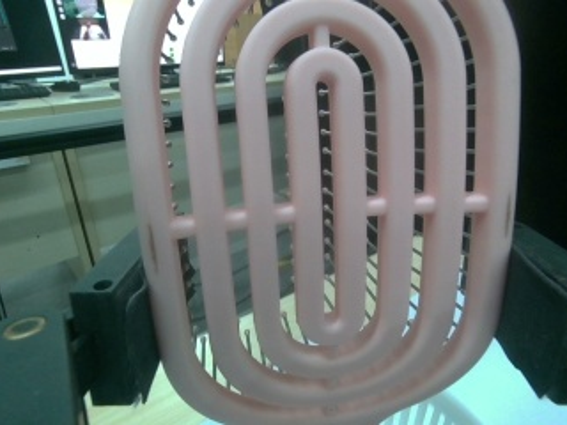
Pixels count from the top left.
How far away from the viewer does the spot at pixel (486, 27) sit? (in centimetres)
It's about 6.9 centimetres away.

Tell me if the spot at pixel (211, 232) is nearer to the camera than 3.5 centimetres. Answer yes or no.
No

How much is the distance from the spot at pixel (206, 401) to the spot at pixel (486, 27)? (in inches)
I get 3.6 inches.

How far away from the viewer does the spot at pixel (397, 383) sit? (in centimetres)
8.0 centimetres.

